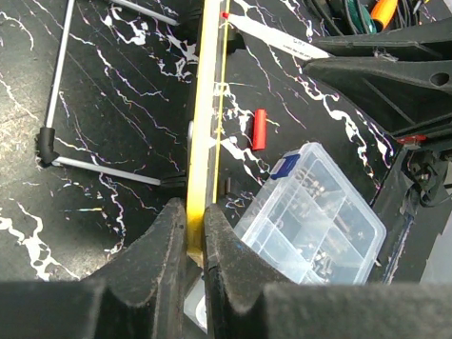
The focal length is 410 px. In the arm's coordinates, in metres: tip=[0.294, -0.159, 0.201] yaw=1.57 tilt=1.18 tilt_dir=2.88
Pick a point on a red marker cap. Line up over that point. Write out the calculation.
Red marker cap: at (259, 129)
Going straight down, the gripper lands at: (62, 231)
Gap right in the picture ≈ 0.181 m
Gap up in the picture ≈ 0.104 m
Picture right, in the arm's axes = (cos(yaw), sin(yaw)) = (cos(1.57), sin(1.57)) = (0.001, 1.000)
Picture up, in the arm's axes = (-sin(yaw), cos(yaw)) = (-1.000, 0.001)
Move = gap right · picture right + gap up · picture up = 0.181 · (0.001, 1.000) + 0.104 · (-1.000, 0.001) = (-0.104, 0.181) m
Goal = tip + move = (0.294, -0.159) + (-0.104, 0.181) = (0.190, 0.022) m
Distance to move = √((-0.104)² + 0.181²) = 0.209 m
Lined up before the move (within 0.02 m)? 0.209 ≥ 0.02, so no
